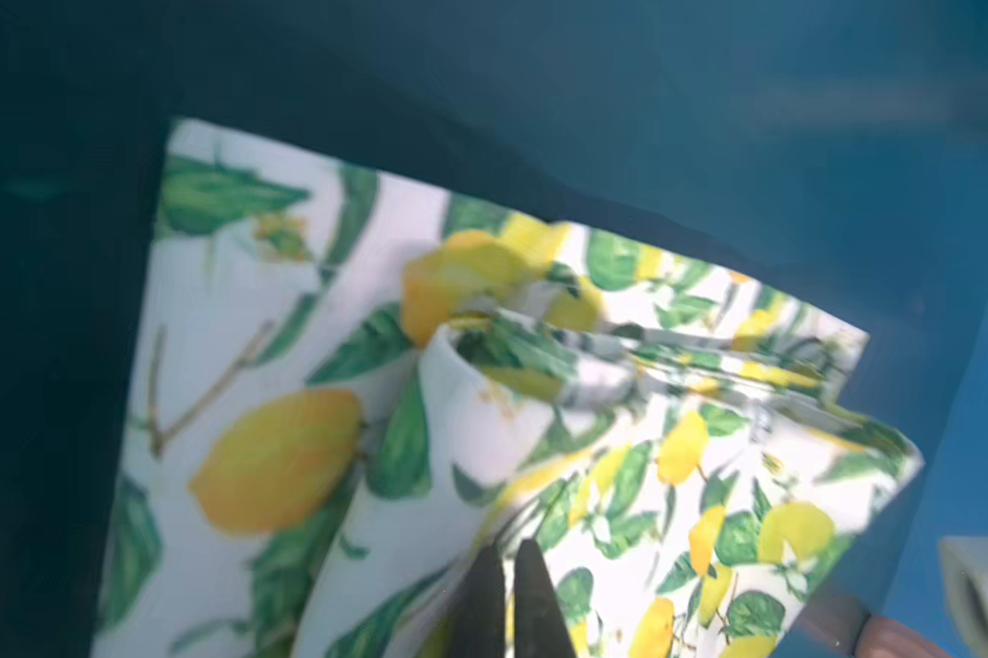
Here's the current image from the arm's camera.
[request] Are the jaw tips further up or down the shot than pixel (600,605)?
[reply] Up
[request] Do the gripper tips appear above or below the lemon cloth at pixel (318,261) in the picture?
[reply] Below
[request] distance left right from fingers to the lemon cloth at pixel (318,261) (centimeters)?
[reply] Left 2.9 centimeters
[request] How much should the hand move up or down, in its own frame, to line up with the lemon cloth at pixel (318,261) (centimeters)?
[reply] Up 5.4 centimeters
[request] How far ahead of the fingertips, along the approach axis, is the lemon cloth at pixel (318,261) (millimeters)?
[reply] 8 millimeters
